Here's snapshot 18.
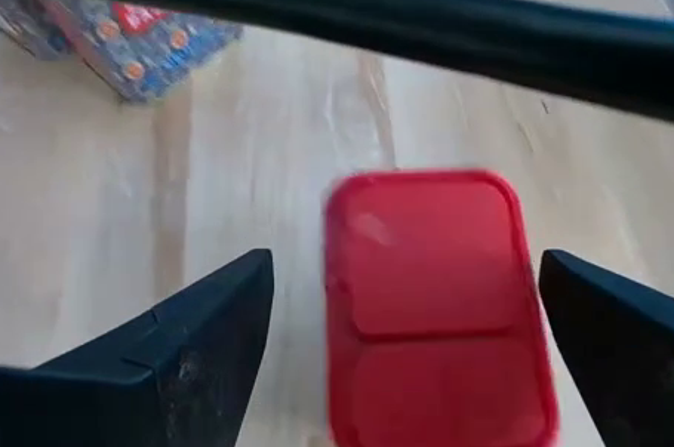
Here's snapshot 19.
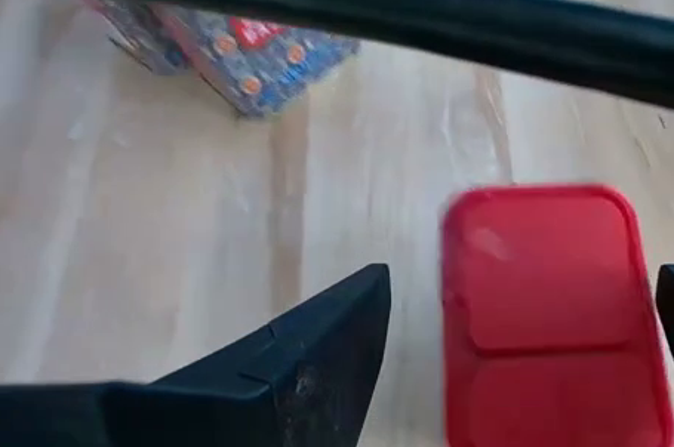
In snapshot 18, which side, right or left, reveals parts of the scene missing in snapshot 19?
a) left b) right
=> b
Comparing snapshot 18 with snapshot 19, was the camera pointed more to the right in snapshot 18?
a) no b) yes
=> b
